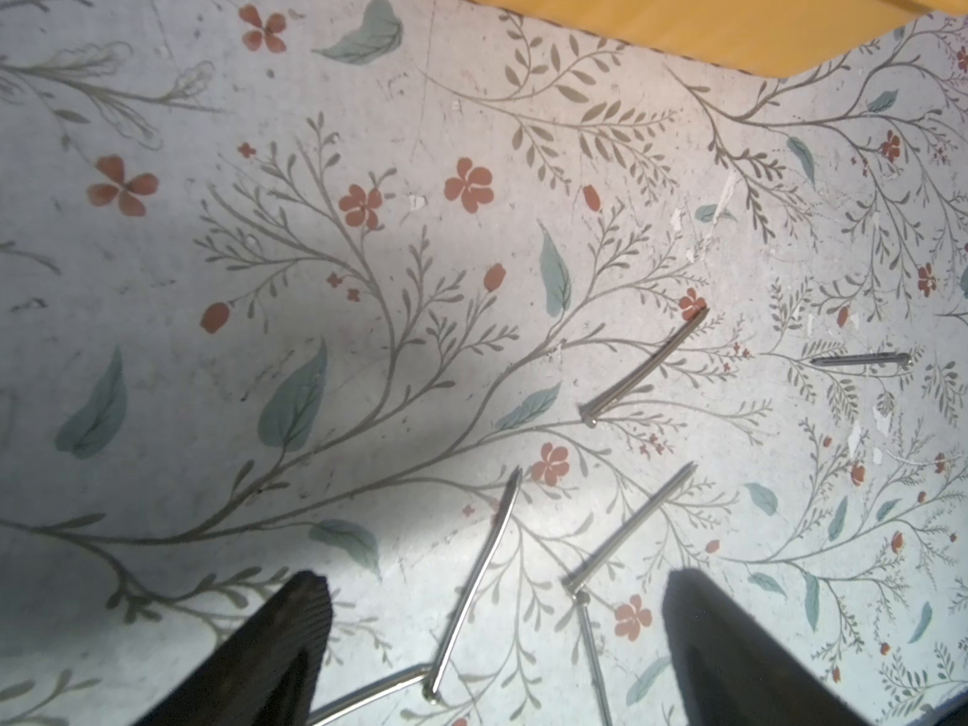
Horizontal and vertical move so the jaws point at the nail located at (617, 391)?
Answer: Right 4.8 cm, up 0.6 cm.
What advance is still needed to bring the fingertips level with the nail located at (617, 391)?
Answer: 7.2 cm.
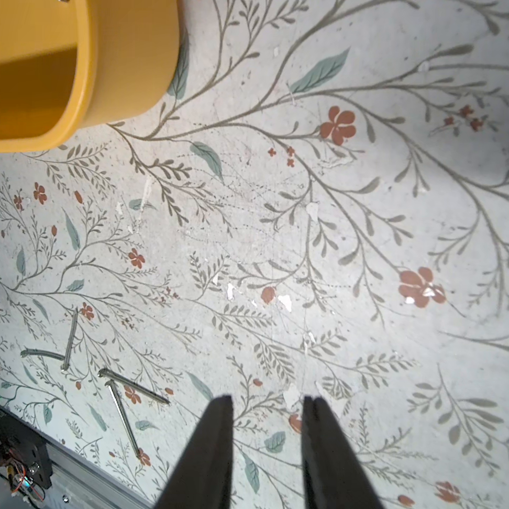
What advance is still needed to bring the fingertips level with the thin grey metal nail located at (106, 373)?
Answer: 14.7 cm.
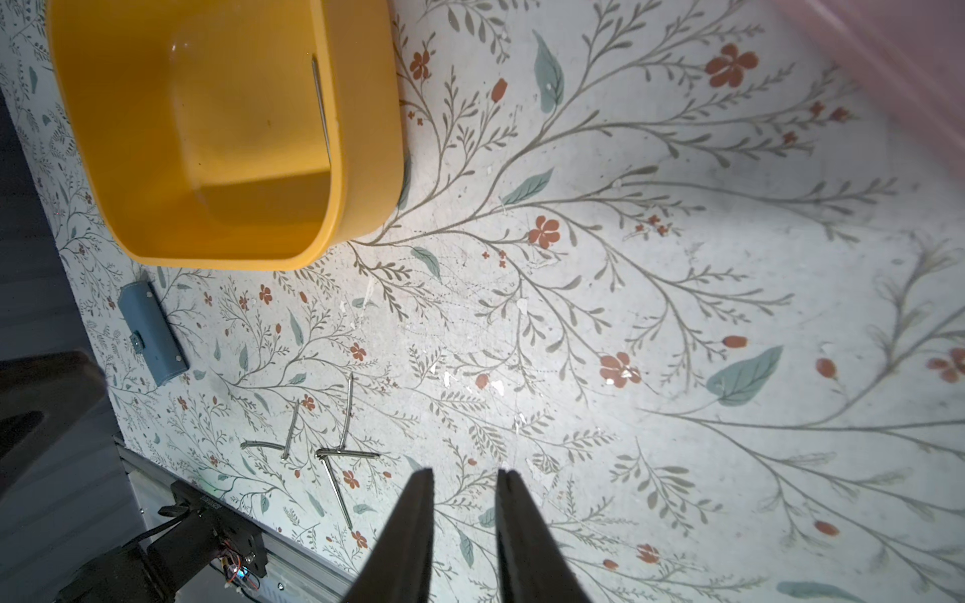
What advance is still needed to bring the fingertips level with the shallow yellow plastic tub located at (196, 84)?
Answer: 23.6 cm.
